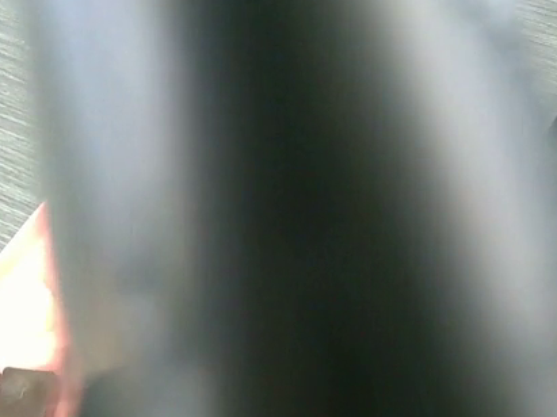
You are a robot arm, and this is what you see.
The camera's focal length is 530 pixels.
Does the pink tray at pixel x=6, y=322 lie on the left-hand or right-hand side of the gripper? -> left
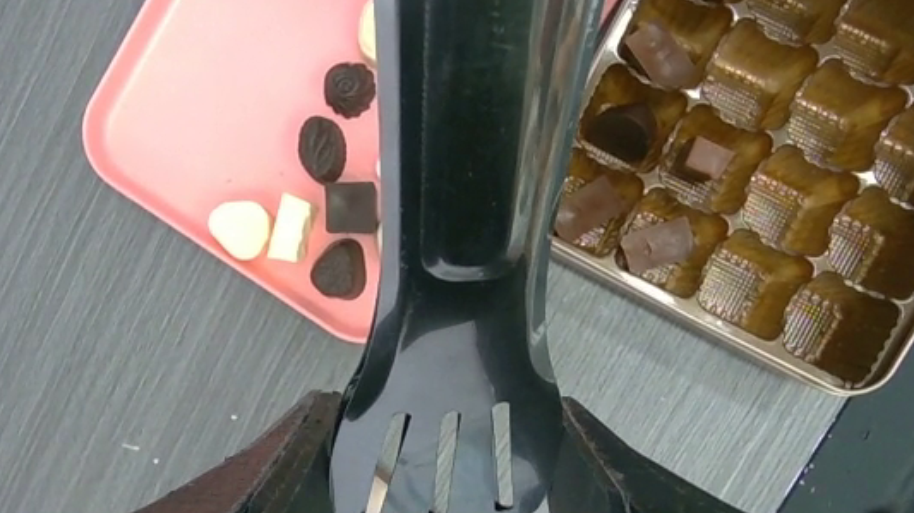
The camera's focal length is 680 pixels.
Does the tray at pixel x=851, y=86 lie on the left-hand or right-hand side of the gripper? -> right
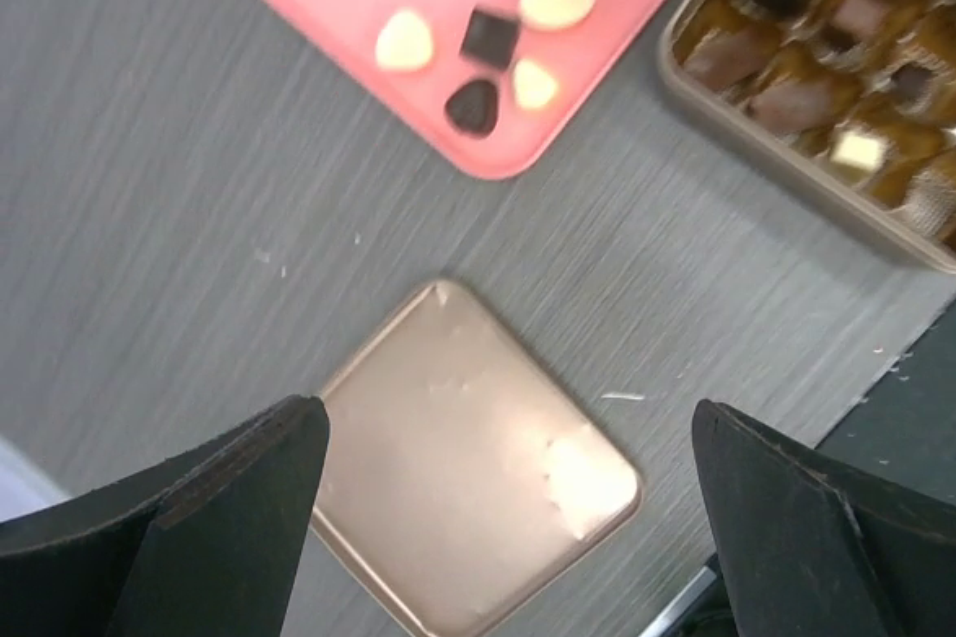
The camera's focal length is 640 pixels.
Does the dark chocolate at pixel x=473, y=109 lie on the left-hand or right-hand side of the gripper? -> left
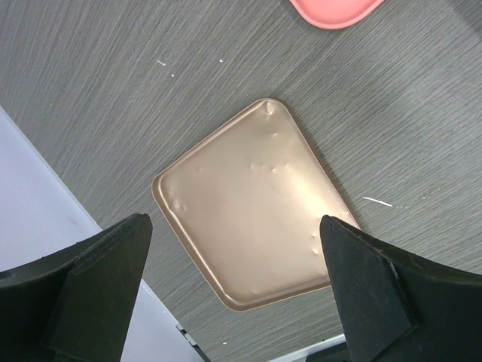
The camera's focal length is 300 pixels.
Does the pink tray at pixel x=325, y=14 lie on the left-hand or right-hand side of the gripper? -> right
